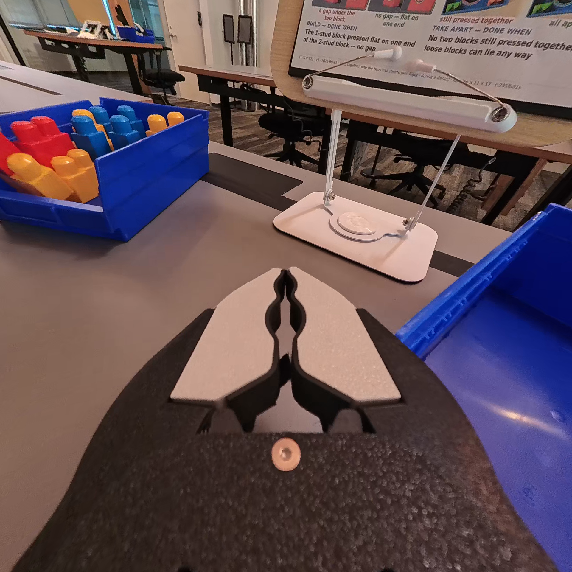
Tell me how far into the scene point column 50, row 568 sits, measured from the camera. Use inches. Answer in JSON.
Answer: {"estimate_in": 1.5}
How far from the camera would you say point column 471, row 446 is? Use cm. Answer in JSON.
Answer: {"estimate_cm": 5.4}
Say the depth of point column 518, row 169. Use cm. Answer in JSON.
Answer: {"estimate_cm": 117.1}
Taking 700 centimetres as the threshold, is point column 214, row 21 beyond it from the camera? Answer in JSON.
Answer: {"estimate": false}
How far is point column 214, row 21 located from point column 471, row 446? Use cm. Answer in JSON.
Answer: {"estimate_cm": 582.3}
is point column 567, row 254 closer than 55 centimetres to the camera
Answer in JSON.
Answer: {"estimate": true}
